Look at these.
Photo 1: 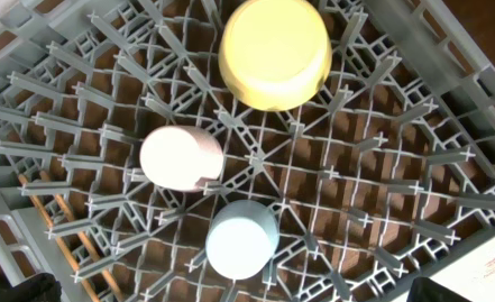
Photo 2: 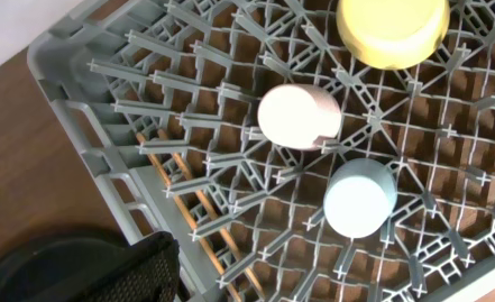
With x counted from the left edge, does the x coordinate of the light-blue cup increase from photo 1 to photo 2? yes
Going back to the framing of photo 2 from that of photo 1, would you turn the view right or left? left
